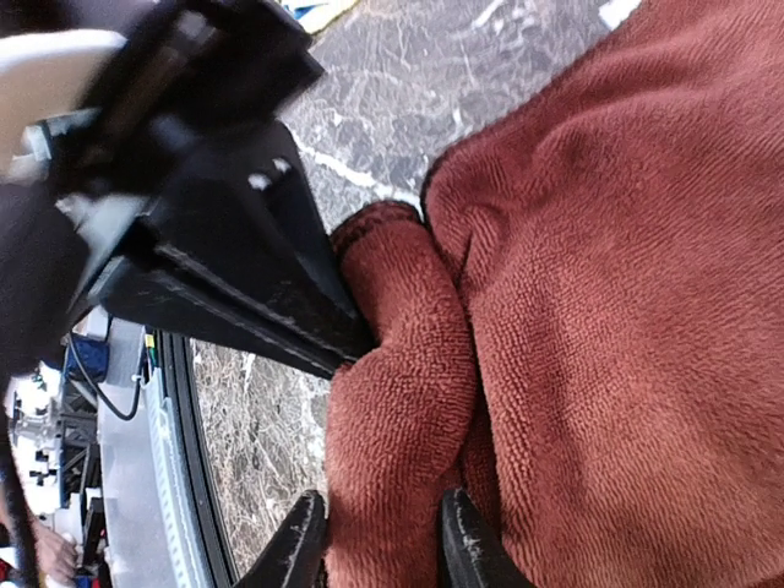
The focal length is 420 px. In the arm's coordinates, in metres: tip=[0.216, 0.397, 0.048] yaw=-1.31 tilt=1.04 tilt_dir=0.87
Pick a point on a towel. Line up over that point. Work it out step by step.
Towel: pixel (576, 366)
Spot straight below the gripper: (382, 507)
Offset right in the image ≈ 0.042 m
Offset up in the image ≈ 0.032 m
Image right, in the arm's axes = (cos(yaw), sin(yaw)) = (cos(-1.31), sin(-1.31)) = (0.258, -0.966)
Image up, in the arm's axes = (-sin(yaw), cos(yaw)) = (0.966, 0.258)
Move = offset right × image right + offset up × image up = 0.042 × (0.258, -0.966) + 0.032 × (0.966, 0.258) = (0.042, -0.032) m
New position = tip + move = (0.216, 0.397) + (0.042, -0.032) = (0.258, 0.365) m
Distance to move = √(0.042² + (-0.032)²) = 0.053 m
Lined up before moving (within 0.02 m)? 0.053 ≥ 0.02, so no
